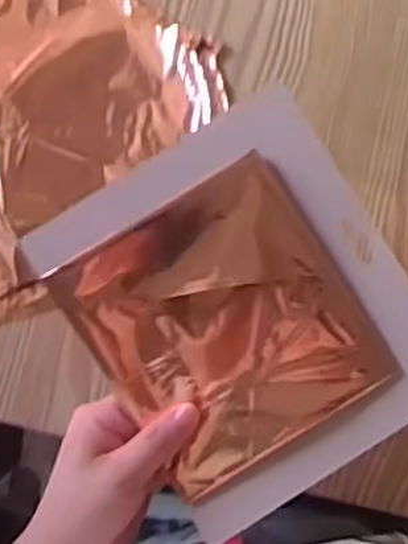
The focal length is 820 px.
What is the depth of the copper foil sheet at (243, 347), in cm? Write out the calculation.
Opposite edges: (152, 214), (295, 440)
True size ≈ 14.3 cm
Apparent size = sqrt((295 - 152)^2 + (440 - 214)^2) = 267 px
Distance = focal length * true size / apparent size = 820 * 14.3 / 267 = 43.9 cm
